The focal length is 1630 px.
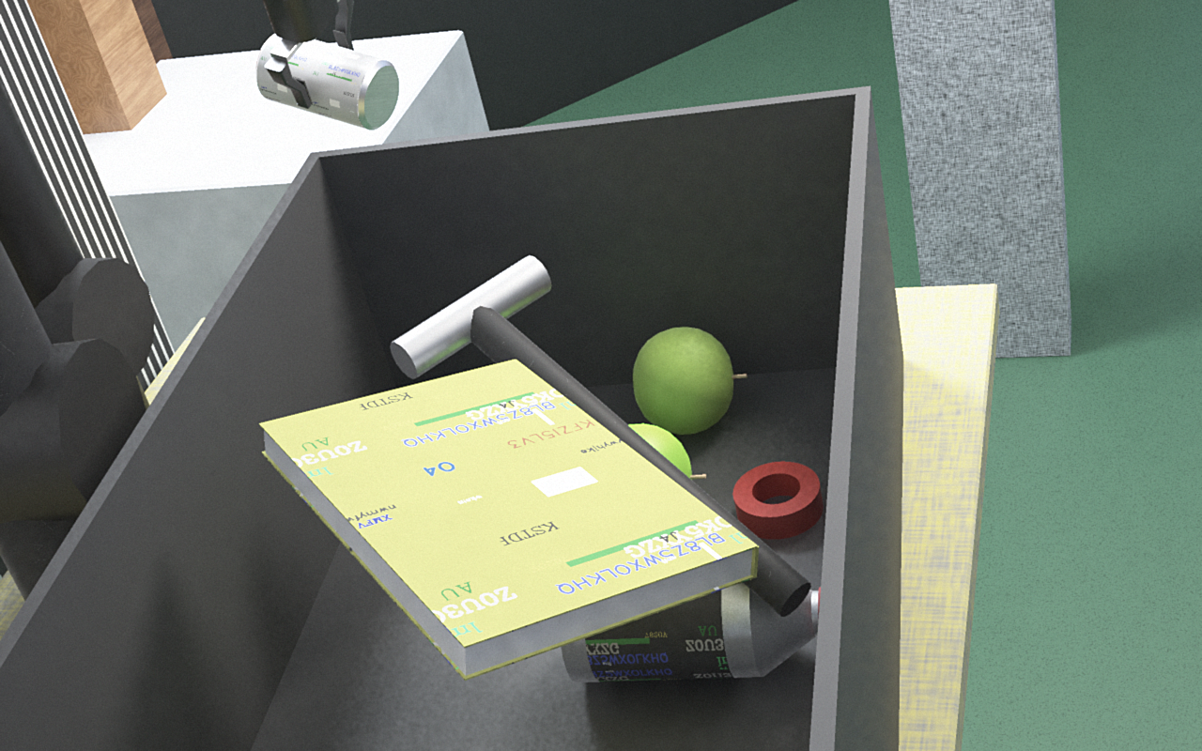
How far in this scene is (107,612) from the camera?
854 mm

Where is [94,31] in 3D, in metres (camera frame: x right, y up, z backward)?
(-0.653, 0.444, -2.106)

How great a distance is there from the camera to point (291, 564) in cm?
107.1

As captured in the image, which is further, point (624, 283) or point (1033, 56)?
point (1033, 56)

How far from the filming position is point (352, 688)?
102.3 cm

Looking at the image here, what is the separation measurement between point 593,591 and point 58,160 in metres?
0.791

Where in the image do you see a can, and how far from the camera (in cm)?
[335,83], 148.2 cm

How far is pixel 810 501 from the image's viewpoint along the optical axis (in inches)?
41.39

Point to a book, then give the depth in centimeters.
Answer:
(503, 513), 83.7 centimeters

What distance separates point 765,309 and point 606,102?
2.599 metres

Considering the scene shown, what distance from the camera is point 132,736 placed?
2.849 feet

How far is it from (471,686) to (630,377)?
12.48 inches

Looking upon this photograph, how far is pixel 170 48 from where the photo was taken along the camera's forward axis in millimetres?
3205

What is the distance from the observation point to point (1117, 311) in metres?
2.645

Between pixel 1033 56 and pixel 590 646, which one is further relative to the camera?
pixel 1033 56

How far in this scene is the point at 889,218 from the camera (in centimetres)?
303.4

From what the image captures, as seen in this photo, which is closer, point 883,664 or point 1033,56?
point 883,664

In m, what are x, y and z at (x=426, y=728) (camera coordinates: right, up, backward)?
(-0.105, -0.212, -0.981)

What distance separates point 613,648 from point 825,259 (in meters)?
0.352
